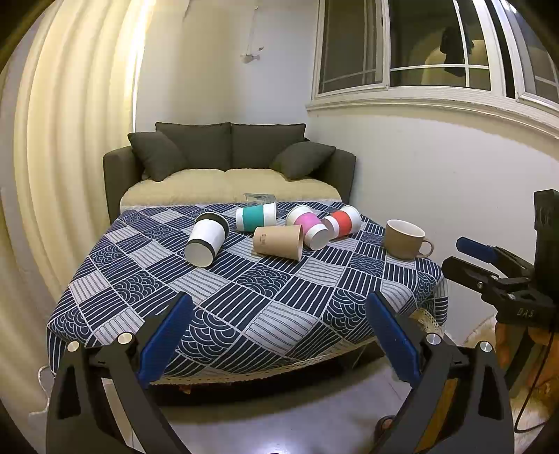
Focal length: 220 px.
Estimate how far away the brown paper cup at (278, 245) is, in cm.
41.1
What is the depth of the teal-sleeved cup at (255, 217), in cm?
50.8
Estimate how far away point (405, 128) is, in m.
0.757
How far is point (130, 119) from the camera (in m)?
1.209
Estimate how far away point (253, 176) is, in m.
1.191
